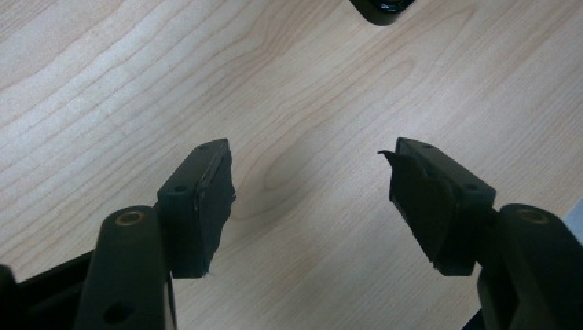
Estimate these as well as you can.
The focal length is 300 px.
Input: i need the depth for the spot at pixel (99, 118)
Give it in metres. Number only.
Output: 0.141
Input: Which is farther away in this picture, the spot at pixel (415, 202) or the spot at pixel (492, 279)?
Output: spot at pixel (415, 202)
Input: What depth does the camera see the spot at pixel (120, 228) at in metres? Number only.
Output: 0.068
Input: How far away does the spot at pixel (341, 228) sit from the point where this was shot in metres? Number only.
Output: 0.156
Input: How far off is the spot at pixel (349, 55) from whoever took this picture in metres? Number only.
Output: 0.158
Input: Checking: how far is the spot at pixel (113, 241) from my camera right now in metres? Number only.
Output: 0.064
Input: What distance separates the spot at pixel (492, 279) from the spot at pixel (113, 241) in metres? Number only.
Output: 0.085
